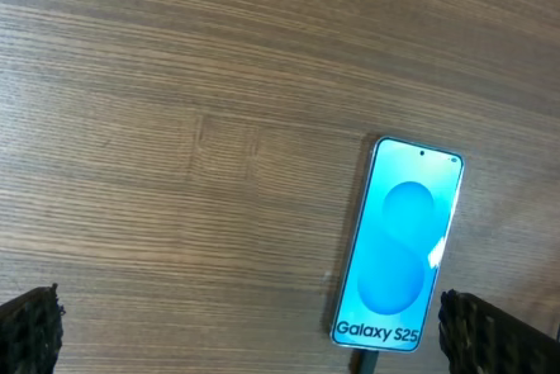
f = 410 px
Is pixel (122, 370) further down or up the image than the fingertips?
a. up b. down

b.

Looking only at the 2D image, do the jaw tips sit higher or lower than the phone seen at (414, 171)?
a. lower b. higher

a.

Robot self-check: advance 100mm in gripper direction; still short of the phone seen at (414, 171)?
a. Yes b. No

a.

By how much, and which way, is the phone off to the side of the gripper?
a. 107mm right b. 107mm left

a.

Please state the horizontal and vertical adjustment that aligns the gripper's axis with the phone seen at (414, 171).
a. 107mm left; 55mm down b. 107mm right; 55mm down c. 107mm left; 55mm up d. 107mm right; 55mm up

b.

